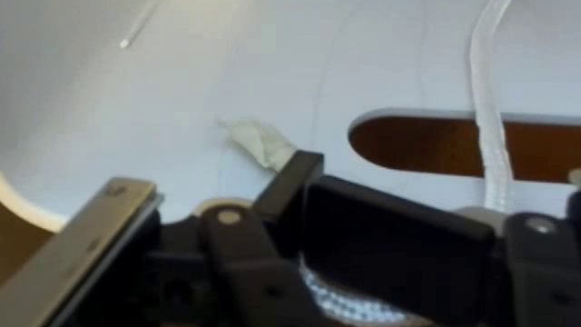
| the spot at pixel (234, 232) depth (from camera) | 121 millimetres |
| depth to the spot at pixel (308, 14) | 259 millimetres |
| range delta the spot at pixel (68, 148) minus the spot at pixel (240, 313) | 108 millimetres |
| distance camera to the spot at pixel (122, 193) | 131 millimetres |
| real distance the spot at pixel (308, 14) to the spot at pixel (68, 148) | 109 millimetres |
| the spot at pixel (18, 124) depth value | 186 millimetres |
| estimated depth of the spot at pixel (351, 245) | 147 millimetres |
| est. distance the spot at pixel (122, 193) to the spot at pixel (234, 232) | 26 millimetres |
